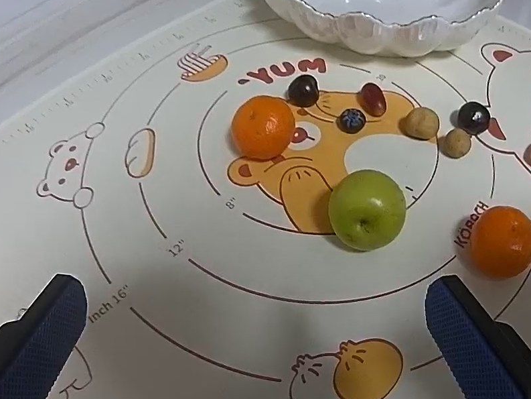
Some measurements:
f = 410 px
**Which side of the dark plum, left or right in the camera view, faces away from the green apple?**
right

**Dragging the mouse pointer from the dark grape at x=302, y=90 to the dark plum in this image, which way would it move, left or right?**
right

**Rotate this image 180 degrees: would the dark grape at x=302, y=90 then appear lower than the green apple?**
yes

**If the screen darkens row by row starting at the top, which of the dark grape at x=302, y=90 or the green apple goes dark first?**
the dark grape

